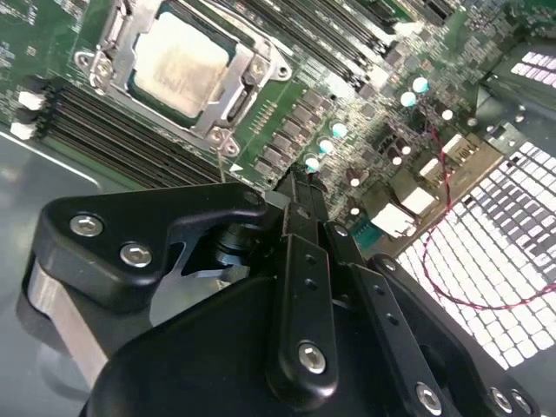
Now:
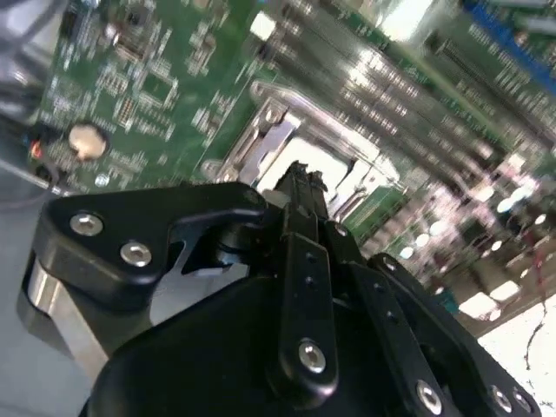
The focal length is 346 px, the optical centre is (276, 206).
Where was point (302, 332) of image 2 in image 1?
on the gripper
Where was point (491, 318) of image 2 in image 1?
[408, 234]
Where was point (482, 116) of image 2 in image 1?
out of view
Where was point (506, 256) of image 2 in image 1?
[418, 163]
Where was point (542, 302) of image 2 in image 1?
[452, 209]
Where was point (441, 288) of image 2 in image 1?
[357, 210]
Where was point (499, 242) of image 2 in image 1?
[409, 147]
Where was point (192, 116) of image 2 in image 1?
out of view
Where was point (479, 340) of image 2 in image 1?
[396, 260]
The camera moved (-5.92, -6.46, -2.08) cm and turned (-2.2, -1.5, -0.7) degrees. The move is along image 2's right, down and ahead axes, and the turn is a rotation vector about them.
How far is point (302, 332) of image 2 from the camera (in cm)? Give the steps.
Match in image 1: it moves with the camera, so can't triangulate
Depth ≈ 6.7 cm
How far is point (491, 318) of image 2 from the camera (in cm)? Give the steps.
Match in image 1: (408, 234)
Lens distortion: small
Without the rotation = (408, 234) rotated by (2.2, 1.5, 0.7) degrees = (418, 223)
Shift in y = 223 - 318 = -95 px
Pixels from centre = 223 - 206 = 17 px
Depth = (focal length · move down - pixels from centre · move ahead) / shift = (346 · (-6.46) - 17 · (-2.08)) / (-95) = (-2235.16 - (-35.36)) / (-95) = -2199.8 / (-95) = 23.2 cm
